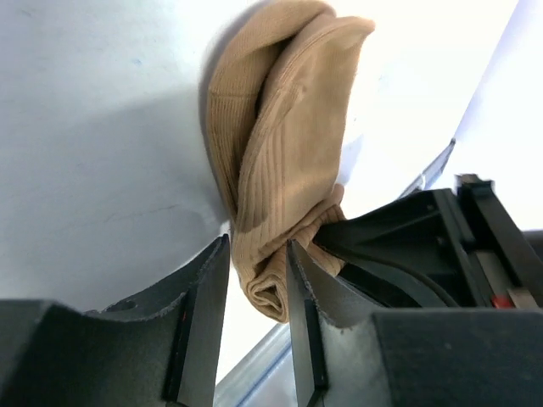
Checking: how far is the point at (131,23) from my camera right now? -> Approximately 8.1 cm.
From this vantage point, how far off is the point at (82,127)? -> Approximately 8.4 cm.
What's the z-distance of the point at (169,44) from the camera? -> Approximately 9.2 cm.
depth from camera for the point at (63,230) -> Approximately 9.4 cm.
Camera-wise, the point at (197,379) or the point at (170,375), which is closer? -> The point at (170,375).
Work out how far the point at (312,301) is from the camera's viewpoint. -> Approximately 8.0 cm.
